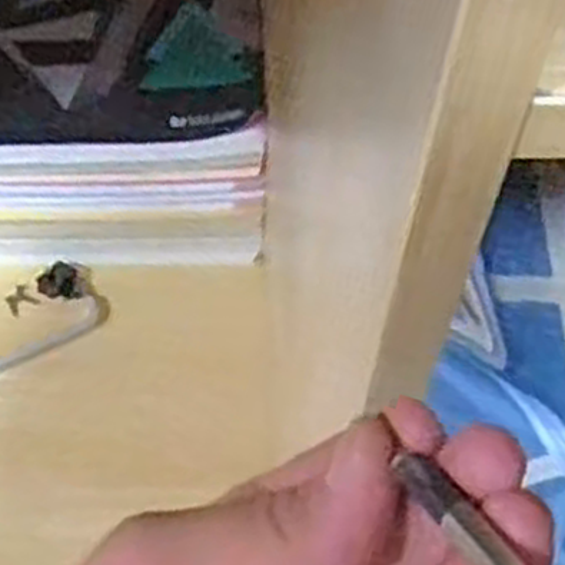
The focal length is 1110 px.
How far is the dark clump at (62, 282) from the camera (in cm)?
77.3
